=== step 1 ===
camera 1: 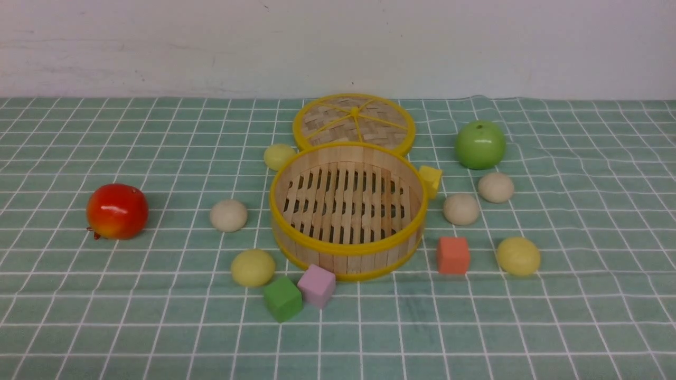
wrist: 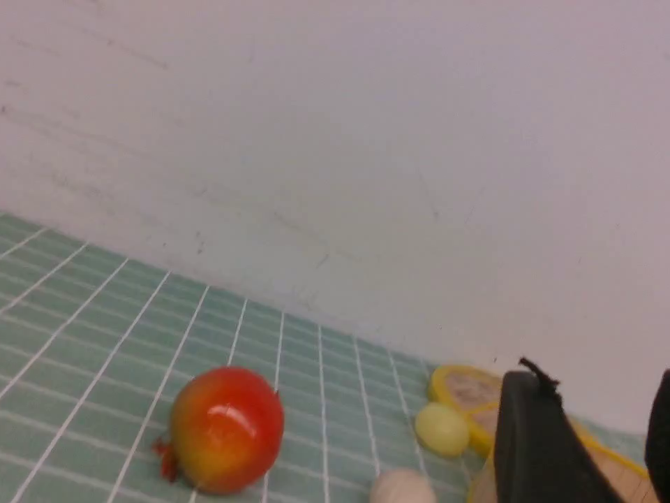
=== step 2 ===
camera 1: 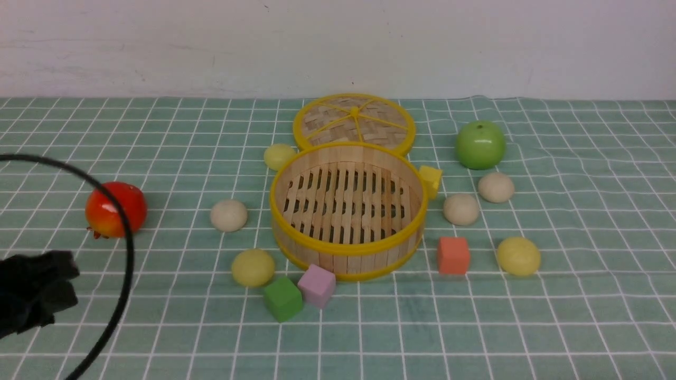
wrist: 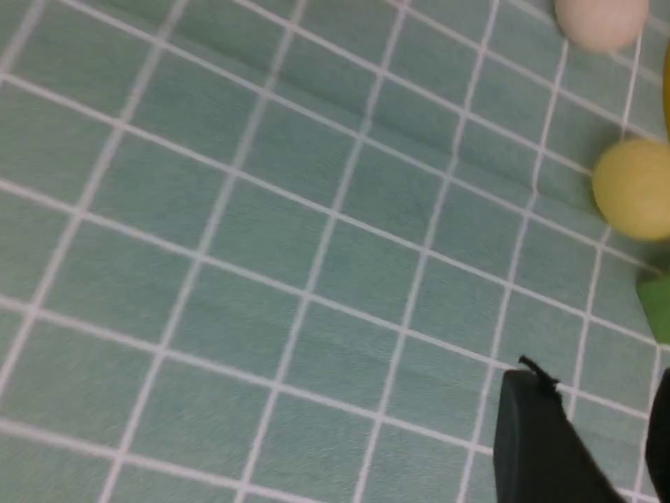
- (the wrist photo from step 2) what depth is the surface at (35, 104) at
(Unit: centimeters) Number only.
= 25
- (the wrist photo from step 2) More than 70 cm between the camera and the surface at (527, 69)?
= no
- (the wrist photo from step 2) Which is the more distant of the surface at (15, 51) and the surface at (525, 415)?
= surface at (15, 51)
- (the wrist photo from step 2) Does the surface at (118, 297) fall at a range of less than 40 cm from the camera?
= yes
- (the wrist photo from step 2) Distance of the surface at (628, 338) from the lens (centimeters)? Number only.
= 32
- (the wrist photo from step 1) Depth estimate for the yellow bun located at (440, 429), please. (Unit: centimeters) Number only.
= 55
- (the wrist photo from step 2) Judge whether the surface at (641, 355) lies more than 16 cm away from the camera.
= yes
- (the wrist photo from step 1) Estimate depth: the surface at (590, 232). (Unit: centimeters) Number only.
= 69
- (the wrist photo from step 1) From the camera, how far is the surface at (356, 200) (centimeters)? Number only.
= 65
